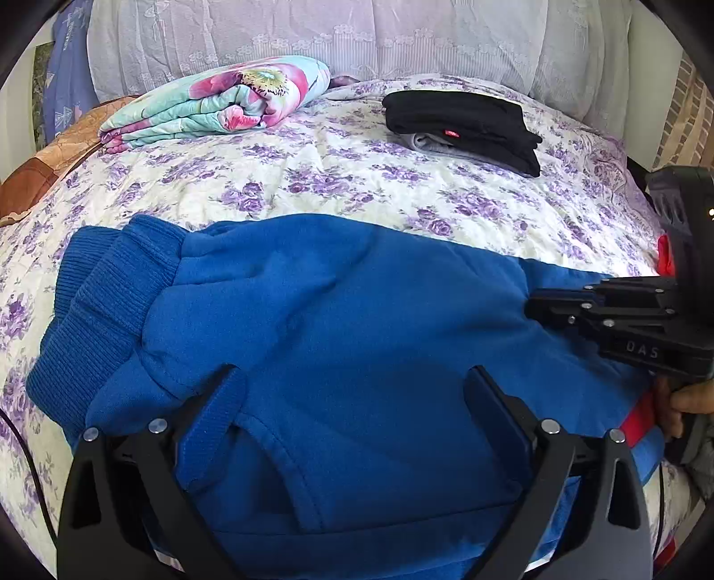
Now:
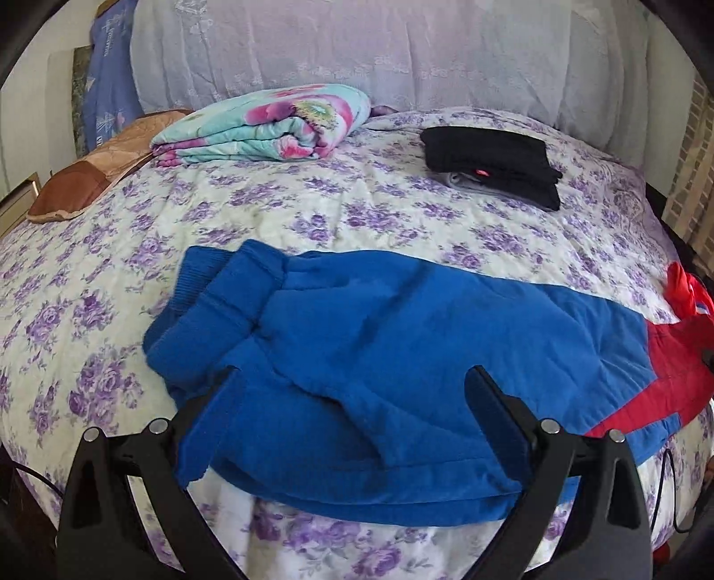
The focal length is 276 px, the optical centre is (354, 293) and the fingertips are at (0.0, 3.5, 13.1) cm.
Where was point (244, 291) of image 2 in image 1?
[122, 288]
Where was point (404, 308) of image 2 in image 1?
[347, 293]
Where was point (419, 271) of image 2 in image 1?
[370, 241]
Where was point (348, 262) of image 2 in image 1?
[269, 234]
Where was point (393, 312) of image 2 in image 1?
[331, 299]
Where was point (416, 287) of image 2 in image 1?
[364, 262]
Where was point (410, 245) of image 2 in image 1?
[363, 210]
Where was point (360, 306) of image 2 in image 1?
[282, 295]
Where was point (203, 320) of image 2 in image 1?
[69, 339]
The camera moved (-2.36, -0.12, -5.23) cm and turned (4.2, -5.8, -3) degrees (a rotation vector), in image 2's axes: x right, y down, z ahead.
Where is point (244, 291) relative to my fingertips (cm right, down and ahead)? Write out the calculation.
Same point in image 1: (122, 288)
Lens distortion: too large to triangulate
Depth by eye ≈ 14.0 cm
Right of the camera ≈ -5.9 cm
Down from the camera ≈ -0.1 cm
From the fingertips = (right, down, depth) - fingertips = (-5.9, -0.1, 14.0) - (0.0, 3.5, 13.1) = (-5.9, -3.6, 0.9) cm
Between the fingers? no
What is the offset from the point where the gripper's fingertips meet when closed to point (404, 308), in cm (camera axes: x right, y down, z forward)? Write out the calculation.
Same point in image 1: (347, 293)
Lens distortion: small
Without the rotation = (347, 293) rotated by (-4.2, 5.8, 3) degrees = (374, 314)
Shift in x = 374 - 404 = -30 px
Pixels from centre = 374 - 354 = 20 px
Depth = (focal length × move right - pixels from centre × move ahead) / shift = (276 × (-2.36) - 20 × (-5.23)) / (-30) = (-651.36 - (-104.6)) / (-30) = -546.76 / (-30) = 18.2 cm
Right of the camera = (x - centre x) × depth / focal length = (404 - 354) × 18.2 / 276 = 3.3 cm
Down from the camera = (y - centre y) × depth / focal length = (308 - 293) × 18.2 / 276 = 1.0 cm
From the fingertips = (right, down, depth) - fingertips = (3.3, 1.0, 18.2) - (0.0, 3.5, 13.1) = (3.3, -2.5, 5.1) cm
Between the fingers? no
